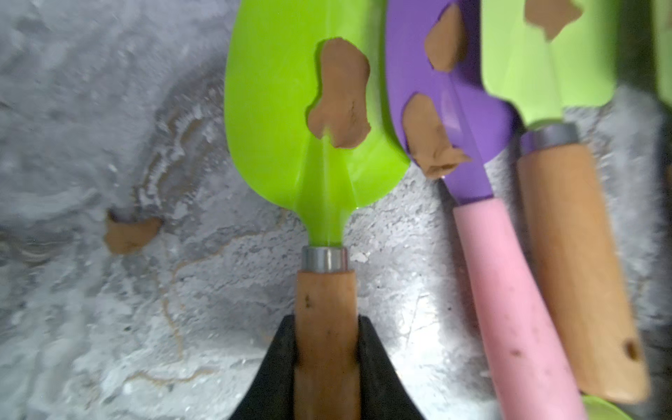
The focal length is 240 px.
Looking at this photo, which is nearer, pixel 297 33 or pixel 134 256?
pixel 297 33

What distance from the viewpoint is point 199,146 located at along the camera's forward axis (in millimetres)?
109

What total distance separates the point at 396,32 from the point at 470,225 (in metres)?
0.073

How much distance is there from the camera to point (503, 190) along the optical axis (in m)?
0.105

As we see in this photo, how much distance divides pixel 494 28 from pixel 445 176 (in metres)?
0.055

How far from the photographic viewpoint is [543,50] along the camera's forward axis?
99 mm

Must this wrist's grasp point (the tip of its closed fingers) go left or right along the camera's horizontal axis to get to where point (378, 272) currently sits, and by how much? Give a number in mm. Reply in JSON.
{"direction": "right", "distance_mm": 22}

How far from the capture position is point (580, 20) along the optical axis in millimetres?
98

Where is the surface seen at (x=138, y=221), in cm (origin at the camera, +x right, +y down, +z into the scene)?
(-9.1, 1.0, 11.0)

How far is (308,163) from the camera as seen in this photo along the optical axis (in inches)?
3.55

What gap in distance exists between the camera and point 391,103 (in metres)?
0.086

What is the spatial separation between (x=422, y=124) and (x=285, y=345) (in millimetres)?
84

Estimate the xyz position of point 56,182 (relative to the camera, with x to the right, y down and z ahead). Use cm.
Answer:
(-13.1, -0.7, 11.2)

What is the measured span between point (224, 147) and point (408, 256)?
9.7 cm

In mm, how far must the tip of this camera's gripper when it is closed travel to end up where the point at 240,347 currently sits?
49

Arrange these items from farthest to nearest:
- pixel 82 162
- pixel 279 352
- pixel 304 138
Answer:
1. pixel 82 162
2. pixel 304 138
3. pixel 279 352

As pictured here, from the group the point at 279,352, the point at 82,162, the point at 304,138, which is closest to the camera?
the point at 279,352

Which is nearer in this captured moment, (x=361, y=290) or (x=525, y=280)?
(x=525, y=280)

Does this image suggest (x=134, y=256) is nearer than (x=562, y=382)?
No

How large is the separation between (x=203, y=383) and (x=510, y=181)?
16.8 centimetres

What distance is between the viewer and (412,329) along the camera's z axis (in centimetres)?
10.8

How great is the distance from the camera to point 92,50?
109 millimetres

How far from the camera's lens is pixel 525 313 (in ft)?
0.266

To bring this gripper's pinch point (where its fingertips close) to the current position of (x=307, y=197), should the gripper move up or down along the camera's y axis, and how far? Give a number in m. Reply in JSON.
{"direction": "up", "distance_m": 0.051}

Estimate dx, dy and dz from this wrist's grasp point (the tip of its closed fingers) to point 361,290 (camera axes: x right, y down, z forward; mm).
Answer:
(14, -11, 14)

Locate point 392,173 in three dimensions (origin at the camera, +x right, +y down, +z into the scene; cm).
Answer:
(2.4, -1.0, 9.4)

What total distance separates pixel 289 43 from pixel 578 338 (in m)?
0.135
